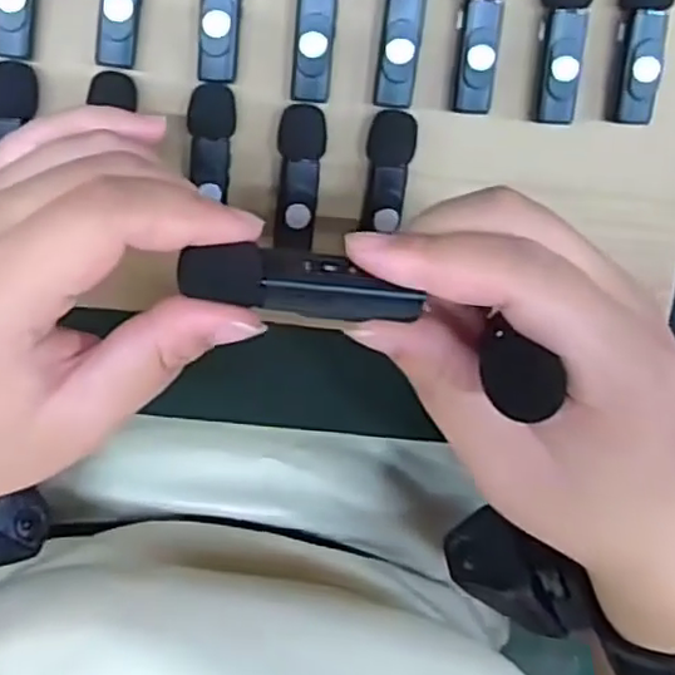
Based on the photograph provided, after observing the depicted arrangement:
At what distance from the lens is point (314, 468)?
36.6 centimetres

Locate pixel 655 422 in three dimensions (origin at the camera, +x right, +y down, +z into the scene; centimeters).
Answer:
(7.5, 1.7, 20.3)

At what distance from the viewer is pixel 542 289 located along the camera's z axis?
190mm

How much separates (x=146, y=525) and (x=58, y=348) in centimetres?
15.5

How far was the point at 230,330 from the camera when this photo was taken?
190 millimetres

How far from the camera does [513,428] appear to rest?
21.6 centimetres

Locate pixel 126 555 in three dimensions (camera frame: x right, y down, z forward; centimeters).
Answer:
(-8.2, 7.9, 29.7)

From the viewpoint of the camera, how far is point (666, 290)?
351 millimetres

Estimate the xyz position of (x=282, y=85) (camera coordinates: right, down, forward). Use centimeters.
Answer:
(-2.2, -10.2, 28.7)

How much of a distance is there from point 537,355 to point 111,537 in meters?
0.194

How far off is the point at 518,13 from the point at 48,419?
0.237 metres

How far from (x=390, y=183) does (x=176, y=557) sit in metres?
0.168

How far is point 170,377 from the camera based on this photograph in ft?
0.653

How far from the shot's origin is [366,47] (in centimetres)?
28.8

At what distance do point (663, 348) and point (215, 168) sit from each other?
16.5cm

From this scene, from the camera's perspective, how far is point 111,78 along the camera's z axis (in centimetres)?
26.3

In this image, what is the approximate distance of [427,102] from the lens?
29.9 centimetres

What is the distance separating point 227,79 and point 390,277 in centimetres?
12.3
